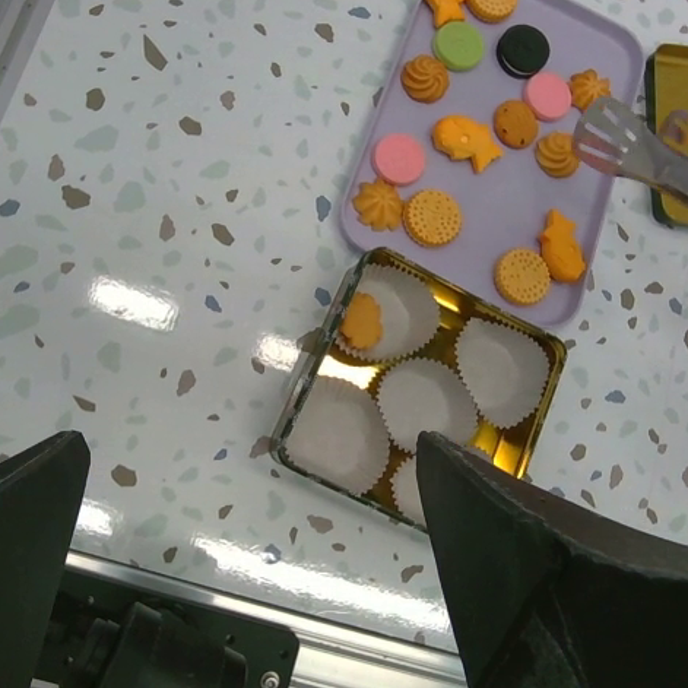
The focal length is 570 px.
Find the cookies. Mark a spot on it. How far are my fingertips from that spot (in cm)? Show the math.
Where the fingertips would meet: at (249, 442), depth ≈ 14.8 cm
Cookies: at (436, 215), depth ≈ 46.3 cm
Forward = object depth − fingertip depth = 46.3 − 14.8 = 31.5 cm
Right of the fingertips ≈ 13.4 cm
Down from the fingertips ≈ -13.2 cm
Straight-line distance = √(forward² + right² + down²) = √(31.5² + 13.4² + (-13.2)²) = 36.7 cm
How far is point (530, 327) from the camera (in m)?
0.42
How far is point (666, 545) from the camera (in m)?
0.08
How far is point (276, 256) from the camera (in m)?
0.45
